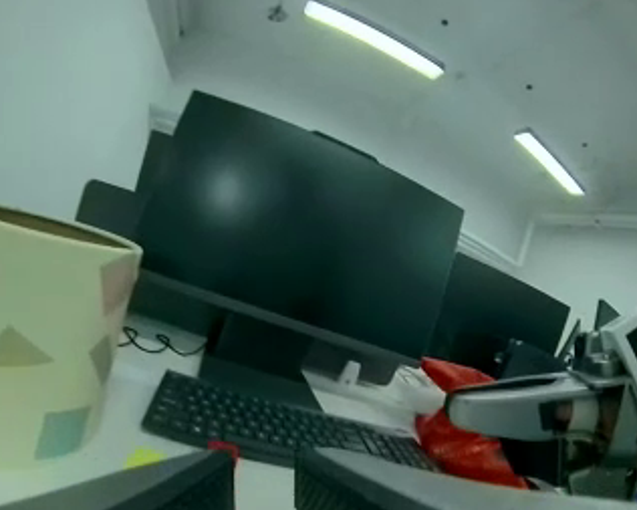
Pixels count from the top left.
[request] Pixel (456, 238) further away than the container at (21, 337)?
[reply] yes
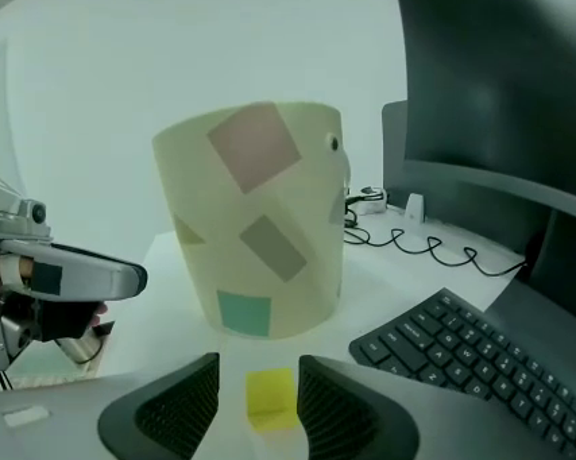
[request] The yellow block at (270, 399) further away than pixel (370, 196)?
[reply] no
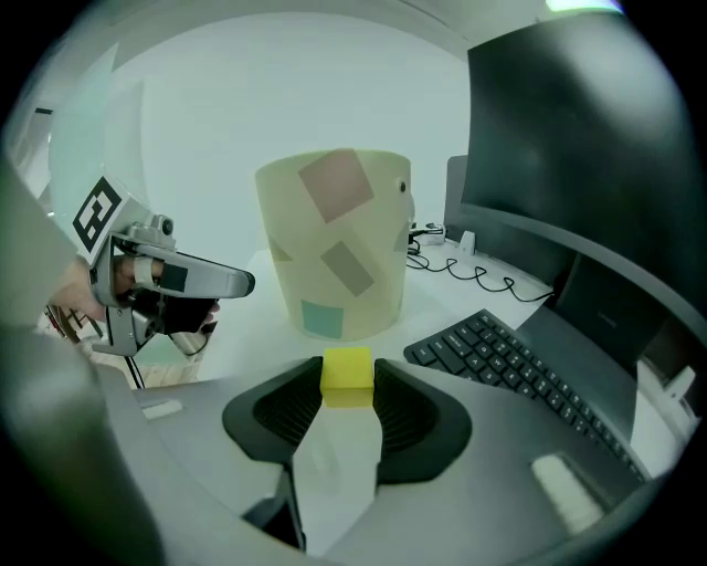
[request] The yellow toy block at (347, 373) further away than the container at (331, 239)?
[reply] no
